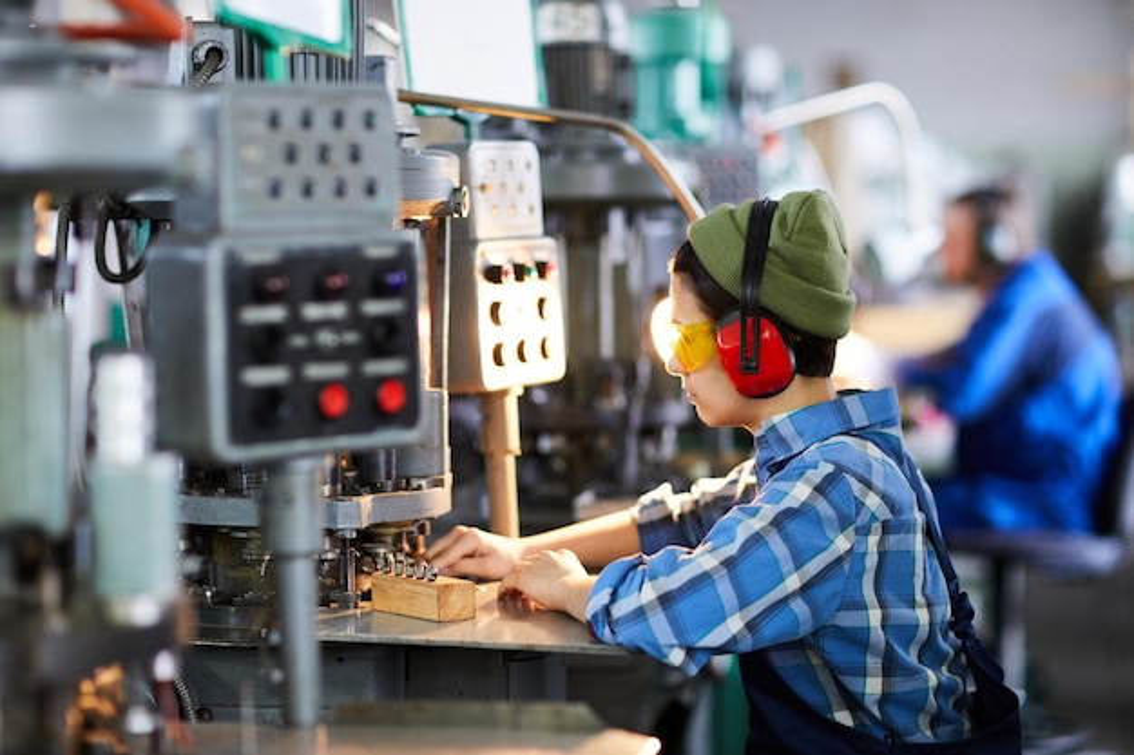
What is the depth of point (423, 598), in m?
2.172
